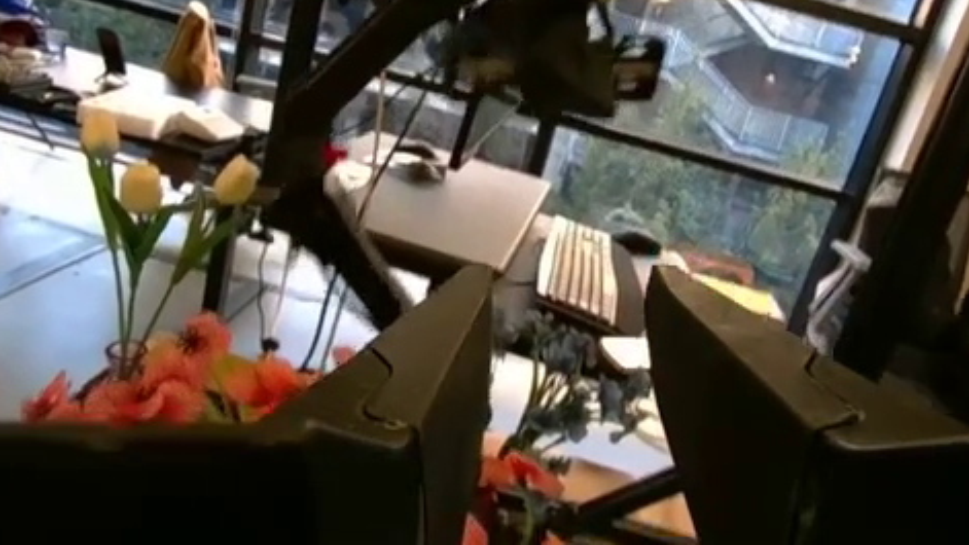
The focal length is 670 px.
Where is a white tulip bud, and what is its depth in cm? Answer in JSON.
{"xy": [140, 184], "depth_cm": 53.2}
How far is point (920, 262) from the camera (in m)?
0.569
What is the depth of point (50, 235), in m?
2.601
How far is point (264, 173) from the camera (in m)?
0.591
